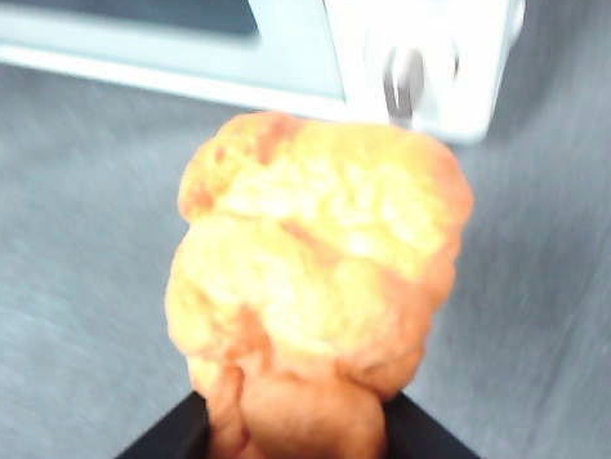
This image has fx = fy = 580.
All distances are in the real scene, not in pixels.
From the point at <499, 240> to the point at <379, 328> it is 21.0 cm.
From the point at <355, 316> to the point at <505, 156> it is 23.5 cm.
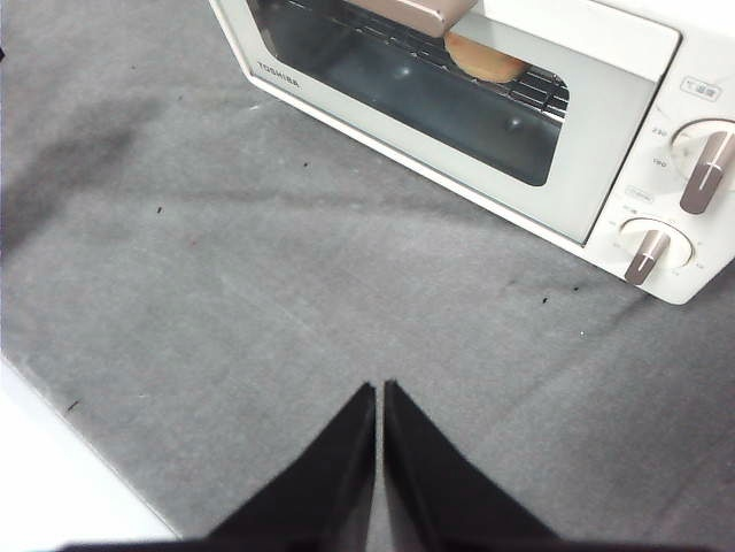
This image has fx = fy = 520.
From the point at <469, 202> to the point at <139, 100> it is 32.0 cm.
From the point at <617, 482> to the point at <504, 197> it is 18.4 cm.
